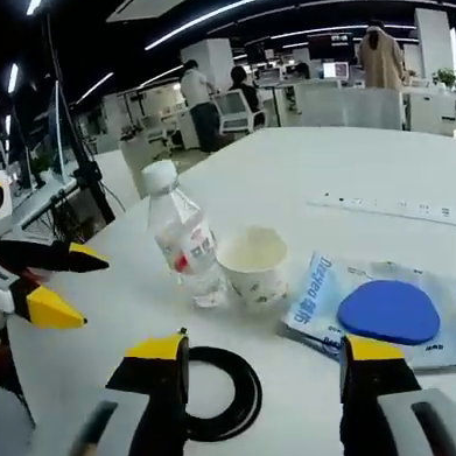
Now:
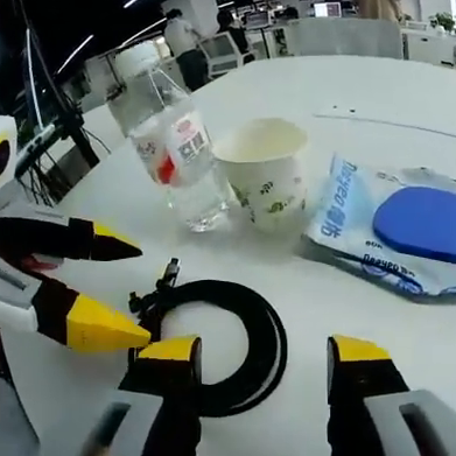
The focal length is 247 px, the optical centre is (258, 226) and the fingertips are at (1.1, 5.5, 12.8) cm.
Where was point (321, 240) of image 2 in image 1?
[293, 325]
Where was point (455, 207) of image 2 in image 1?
[411, 297]
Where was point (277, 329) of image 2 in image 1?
[255, 386]
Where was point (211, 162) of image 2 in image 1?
[215, 260]
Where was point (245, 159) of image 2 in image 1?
[240, 268]
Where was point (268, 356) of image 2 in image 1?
[248, 404]
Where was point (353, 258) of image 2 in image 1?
[317, 339]
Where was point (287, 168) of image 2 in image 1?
[271, 275]
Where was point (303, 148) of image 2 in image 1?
[284, 260]
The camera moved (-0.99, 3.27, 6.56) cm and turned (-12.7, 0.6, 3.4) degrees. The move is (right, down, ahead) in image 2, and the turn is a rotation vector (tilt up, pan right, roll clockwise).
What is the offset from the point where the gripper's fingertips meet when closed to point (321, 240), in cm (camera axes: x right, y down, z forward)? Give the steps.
Same point in image 1: (293, 325)
Lens distortion: too large to triangulate
Estimated depth ≈ 17.6 cm
Right of the camera = (x − centre x) × depth / focal length = (321 − 258) × 17.6 / 247 = 4.5 cm
Down from the camera = (y − centre y) × depth / focal length = (240 − 226) × 17.6 / 247 = 1.0 cm
Offset = (right, down, depth) − fingertips = (4.5, 1.0, 17.6) − (1.1, 5.5, 12.8) = (3.4, -4.5, 4.8) cm
Between the fingers? no
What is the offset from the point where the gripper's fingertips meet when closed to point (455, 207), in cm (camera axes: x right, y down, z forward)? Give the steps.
Same point in image 1: (411, 297)
Lens distortion: too large to triangulate
Estimated depth ≈ 16.5 cm
Right of the camera ≈ 17.2 cm
Down from the camera ≈ -1.7 cm
Offset = (right, down, depth) − fingertips = (17.2, -1.7, 16.5) − (1.1, 5.5, 12.8) = (16.1, -7.2, 3.7) cm
Between the fingers? no
